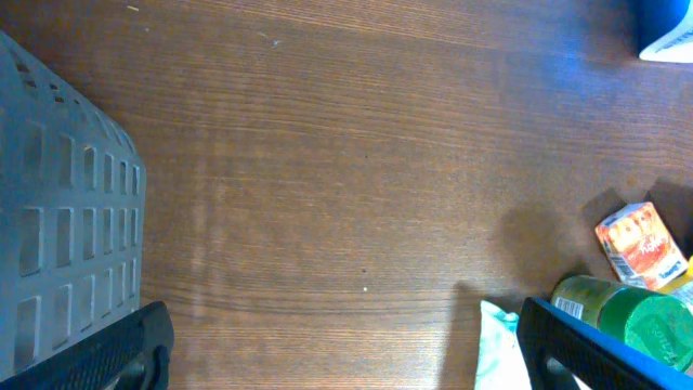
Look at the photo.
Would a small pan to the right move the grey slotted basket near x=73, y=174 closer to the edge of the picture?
yes

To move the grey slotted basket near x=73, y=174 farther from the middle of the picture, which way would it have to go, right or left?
left

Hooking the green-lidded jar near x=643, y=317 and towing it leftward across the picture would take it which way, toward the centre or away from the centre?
toward the centre

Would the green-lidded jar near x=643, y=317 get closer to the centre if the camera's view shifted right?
yes

